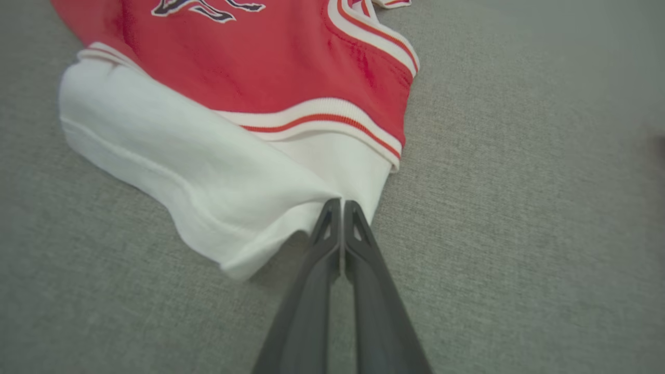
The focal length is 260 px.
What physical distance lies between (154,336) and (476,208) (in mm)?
151

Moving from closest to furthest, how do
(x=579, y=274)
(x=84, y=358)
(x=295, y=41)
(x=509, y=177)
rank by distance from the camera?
(x=84, y=358) → (x=579, y=274) → (x=509, y=177) → (x=295, y=41)

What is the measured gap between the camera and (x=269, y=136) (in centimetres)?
12.9

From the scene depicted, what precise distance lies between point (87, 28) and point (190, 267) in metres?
0.173

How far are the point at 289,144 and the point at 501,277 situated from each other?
0.116 metres

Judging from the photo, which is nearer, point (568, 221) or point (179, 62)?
point (568, 221)

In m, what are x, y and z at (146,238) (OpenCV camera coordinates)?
(-0.079, 0.023, 0.108)

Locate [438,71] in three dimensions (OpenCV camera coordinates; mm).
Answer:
(78, -81, 184)

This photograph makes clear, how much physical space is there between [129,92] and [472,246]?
16.8cm

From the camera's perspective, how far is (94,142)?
114 mm

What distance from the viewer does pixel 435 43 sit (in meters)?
0.205

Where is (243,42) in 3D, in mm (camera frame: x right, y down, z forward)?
(-58, -95, 169)

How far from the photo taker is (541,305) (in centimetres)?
10.9

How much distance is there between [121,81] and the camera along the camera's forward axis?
109 mm

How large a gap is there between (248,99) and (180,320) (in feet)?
0.368

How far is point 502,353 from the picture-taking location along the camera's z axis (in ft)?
0.324

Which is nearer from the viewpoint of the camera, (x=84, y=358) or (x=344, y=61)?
(x=84, y=358)

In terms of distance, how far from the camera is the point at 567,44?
0.250 metres

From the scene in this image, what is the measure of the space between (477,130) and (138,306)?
193 mm

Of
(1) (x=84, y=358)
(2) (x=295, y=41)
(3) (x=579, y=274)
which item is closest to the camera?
(1) (x=84, y=358)

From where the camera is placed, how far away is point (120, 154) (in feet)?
0.371

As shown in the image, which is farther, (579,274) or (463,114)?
(463,114)

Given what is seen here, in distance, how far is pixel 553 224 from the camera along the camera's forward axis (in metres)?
0.129
